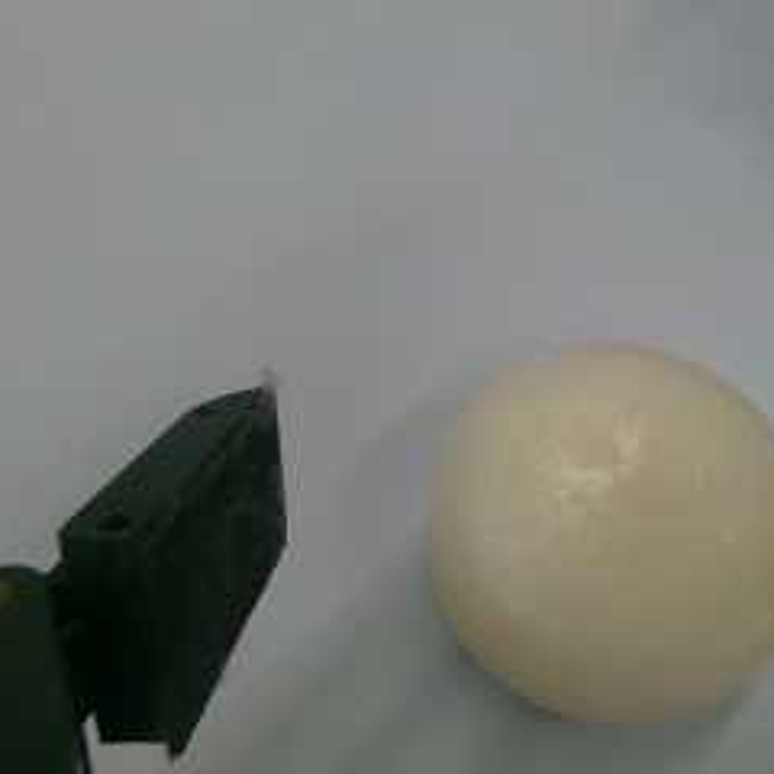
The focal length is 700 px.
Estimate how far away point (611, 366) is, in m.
0.13
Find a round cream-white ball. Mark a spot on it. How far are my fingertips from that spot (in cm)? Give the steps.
Where the fingertips would meet: at (530, 433), depth ≈ 11.4 cm
Round cream-white ball: at (620, 556), depth ≈ 11.2 cm
Forward = object depth − fingertip depth = 11.2 − 11.4 = -0.2 cm
Right of the fingertips ≈ 1.4 cm
Down from the fingertips ≈ 2.0 cm
Distance = √(forward² + right² + down²) = √((-0.2)² + 1.4² + 2.0²) = 2.4 cm
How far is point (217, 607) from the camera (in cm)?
7.7
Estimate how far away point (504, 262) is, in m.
0.19
